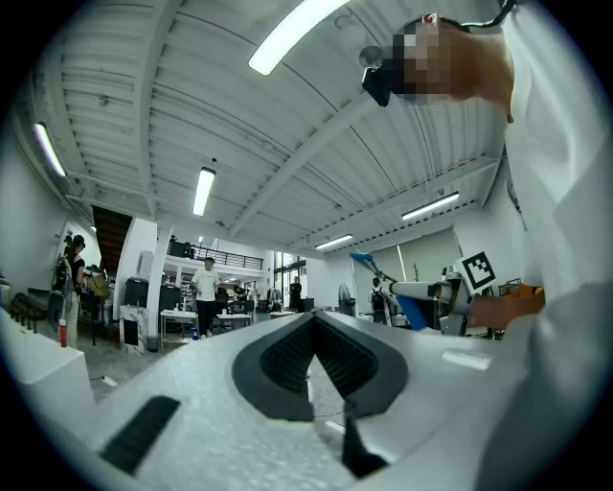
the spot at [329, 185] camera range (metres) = 2.25
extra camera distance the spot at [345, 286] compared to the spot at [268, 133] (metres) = 1.47
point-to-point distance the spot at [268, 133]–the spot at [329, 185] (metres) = 1.22
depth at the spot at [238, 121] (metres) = 1.17
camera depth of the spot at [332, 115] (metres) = 1.21
